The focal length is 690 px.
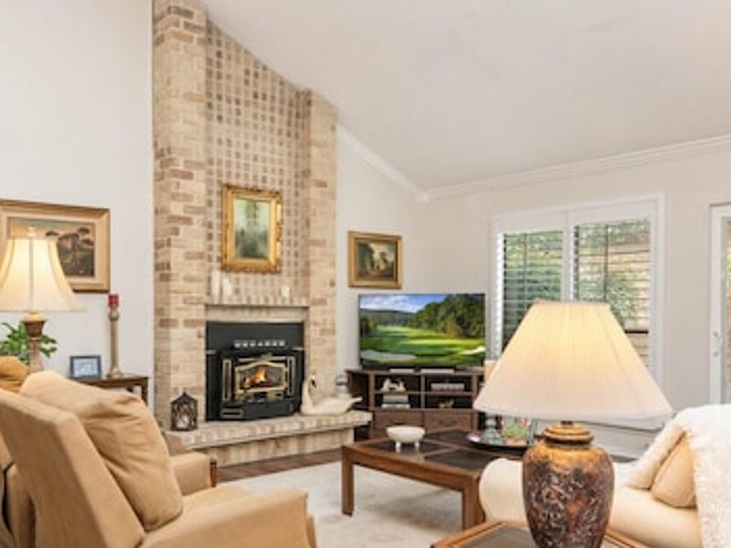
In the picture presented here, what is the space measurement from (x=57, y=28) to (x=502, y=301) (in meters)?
4.54

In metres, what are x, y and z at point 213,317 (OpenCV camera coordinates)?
(-1.30, 0.38, 5.89)

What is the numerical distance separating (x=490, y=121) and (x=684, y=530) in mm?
4528

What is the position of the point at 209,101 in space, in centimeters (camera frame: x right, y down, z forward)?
(-134, -146, 603)

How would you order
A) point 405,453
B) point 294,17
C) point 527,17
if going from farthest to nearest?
1. point 294,17
2. point 527,17
3. point 405,453

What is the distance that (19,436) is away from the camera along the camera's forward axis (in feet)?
7.30

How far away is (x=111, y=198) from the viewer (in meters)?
5.48

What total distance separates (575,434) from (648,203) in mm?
4550

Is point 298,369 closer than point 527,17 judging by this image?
No

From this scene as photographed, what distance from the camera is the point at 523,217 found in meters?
6.76

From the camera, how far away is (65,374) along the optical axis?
5.14 meters

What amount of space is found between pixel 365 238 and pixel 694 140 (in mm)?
3064

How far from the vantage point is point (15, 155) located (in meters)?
5.01

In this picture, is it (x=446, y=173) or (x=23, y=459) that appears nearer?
(x=23, y=459)

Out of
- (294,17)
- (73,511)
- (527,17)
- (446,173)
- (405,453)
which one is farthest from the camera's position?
(446,173)

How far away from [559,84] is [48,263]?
12.4 feet

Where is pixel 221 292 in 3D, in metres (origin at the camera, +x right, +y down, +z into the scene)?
(-1.23, 0.17, 5.87)

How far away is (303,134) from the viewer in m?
6.63

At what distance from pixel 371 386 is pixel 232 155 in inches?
96.5

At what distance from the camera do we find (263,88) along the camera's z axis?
21.0 ft

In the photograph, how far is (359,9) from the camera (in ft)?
17.2

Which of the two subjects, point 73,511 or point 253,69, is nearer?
point 73,511

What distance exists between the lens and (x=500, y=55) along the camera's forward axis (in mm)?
5191
